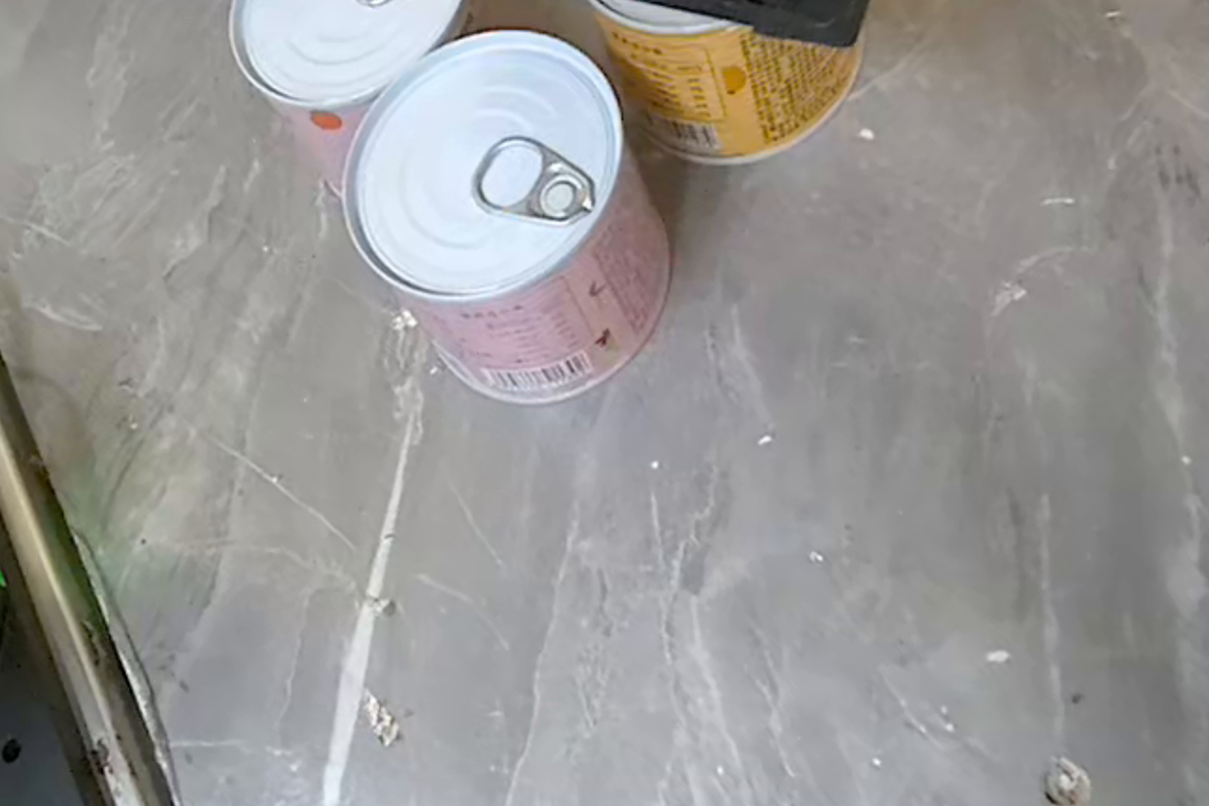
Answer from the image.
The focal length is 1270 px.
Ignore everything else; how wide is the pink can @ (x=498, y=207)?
roughly 68 mm
